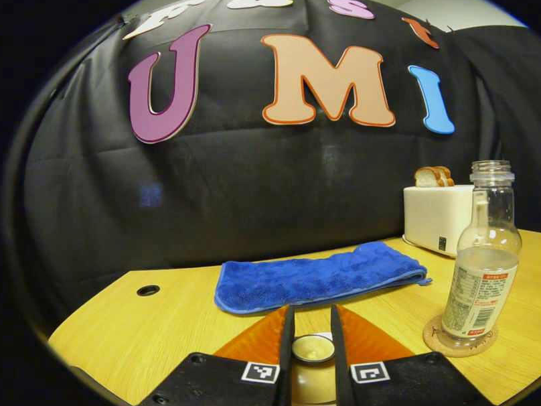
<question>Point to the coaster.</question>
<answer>(460,351)</answer>
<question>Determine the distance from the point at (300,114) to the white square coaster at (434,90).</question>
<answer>not visible</answer>
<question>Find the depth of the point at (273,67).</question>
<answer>approximately 396 millimetres</answer>
